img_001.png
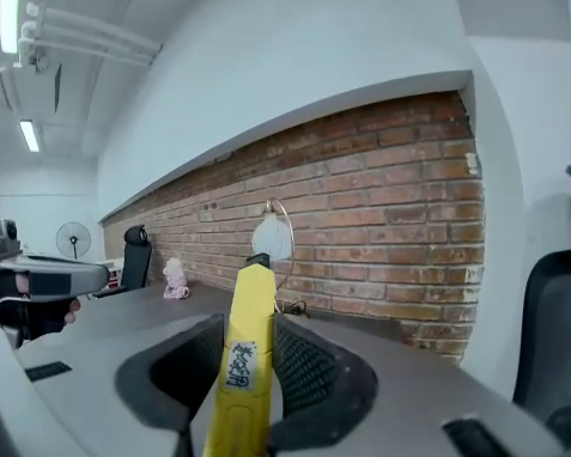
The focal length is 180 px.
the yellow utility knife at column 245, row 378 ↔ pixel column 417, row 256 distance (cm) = 58
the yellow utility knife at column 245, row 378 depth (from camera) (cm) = 8
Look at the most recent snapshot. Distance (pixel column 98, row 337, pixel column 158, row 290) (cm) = 50
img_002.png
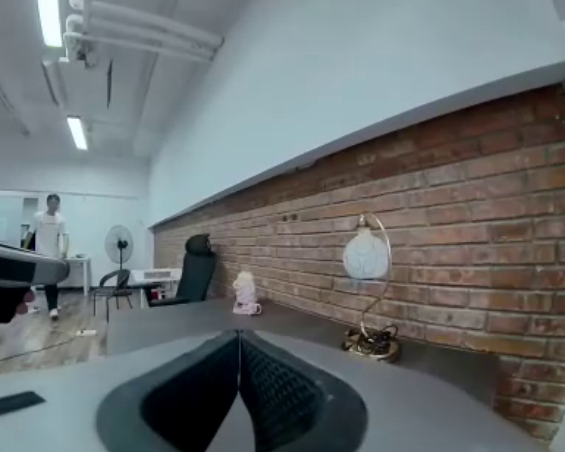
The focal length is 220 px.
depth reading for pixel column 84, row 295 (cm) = 303
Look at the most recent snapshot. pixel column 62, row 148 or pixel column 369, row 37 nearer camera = pixel column 369, row 37
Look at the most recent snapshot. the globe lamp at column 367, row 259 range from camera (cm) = 59
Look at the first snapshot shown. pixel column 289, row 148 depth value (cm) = 66
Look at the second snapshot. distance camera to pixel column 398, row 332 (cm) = 67
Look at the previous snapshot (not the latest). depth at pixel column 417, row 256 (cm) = 49
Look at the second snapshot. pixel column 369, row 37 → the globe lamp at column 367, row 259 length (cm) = 72
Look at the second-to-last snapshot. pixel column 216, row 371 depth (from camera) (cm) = 9
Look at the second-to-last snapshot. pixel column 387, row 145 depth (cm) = 51
